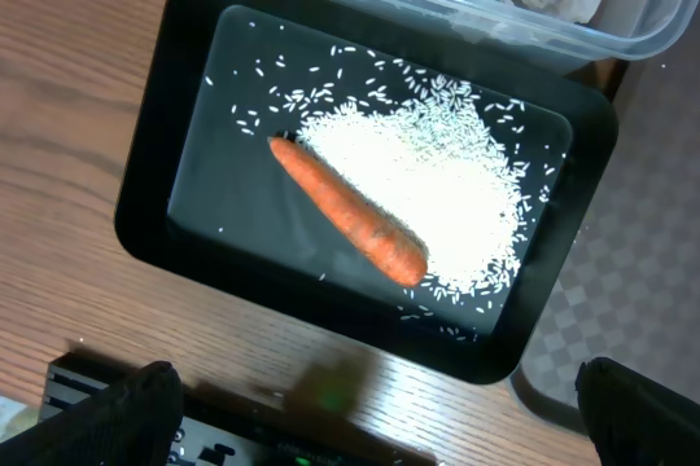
| jaw tips to the flat black rectangular tray located at 153,181 forward along the gripper's axis (centimeters) | 20 |
| L/R offset from the jaws to the flat black rectangular tray located at 153,181 (centimeters; positive means right) | -15 |
| fingertips to the small orange carrot located at 346,232 along approach axis (centimeters) | 18 |
| the small orange carrot located at 346,232 L-R distance from jaws (centimeters; count right as positive) | -2 |
